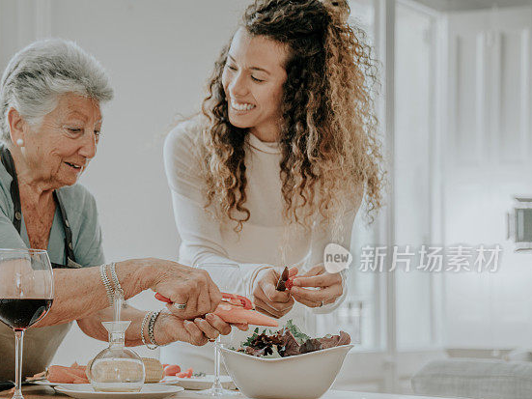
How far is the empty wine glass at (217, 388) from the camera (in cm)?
212.4
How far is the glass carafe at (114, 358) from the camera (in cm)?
134.6
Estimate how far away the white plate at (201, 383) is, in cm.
169.6
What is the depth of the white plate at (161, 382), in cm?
168.5
